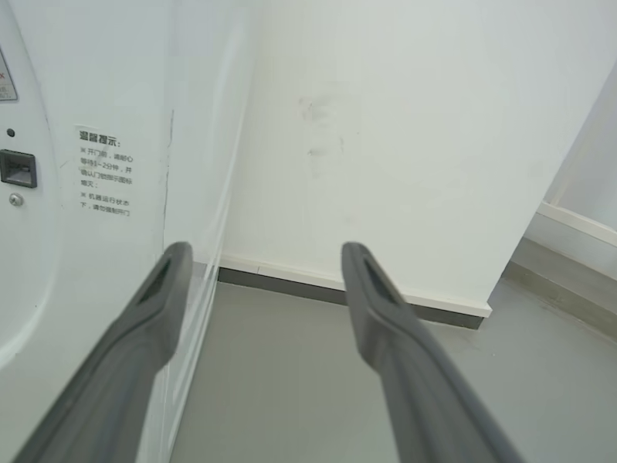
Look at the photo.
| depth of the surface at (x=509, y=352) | 40.6 inches. |
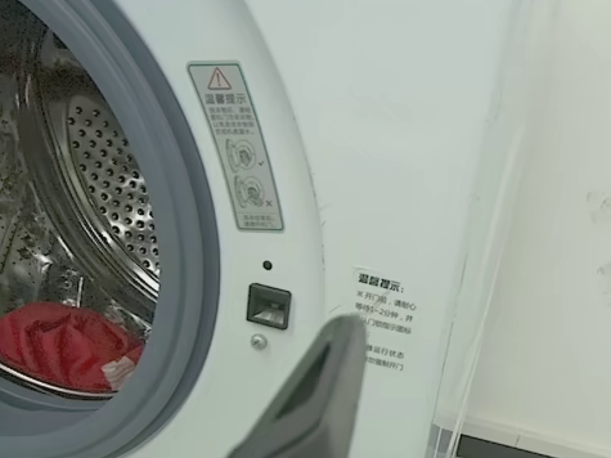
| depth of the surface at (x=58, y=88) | 32.9 inches. |
